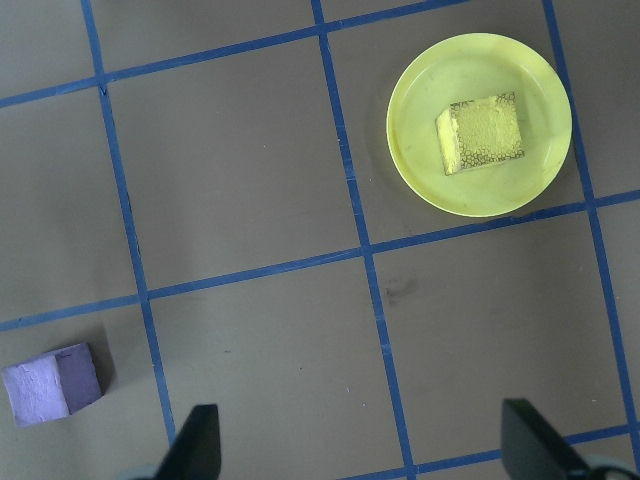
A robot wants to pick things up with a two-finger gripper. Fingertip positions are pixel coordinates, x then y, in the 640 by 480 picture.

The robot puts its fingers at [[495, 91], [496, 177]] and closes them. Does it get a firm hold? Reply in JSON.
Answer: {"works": true}

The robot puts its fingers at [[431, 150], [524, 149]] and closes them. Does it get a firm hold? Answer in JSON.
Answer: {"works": true}

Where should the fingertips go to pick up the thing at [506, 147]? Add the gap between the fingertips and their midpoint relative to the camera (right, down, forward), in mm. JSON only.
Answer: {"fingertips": [[462, 96], [483, 180]], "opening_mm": 84, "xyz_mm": [144, -98, 446]}

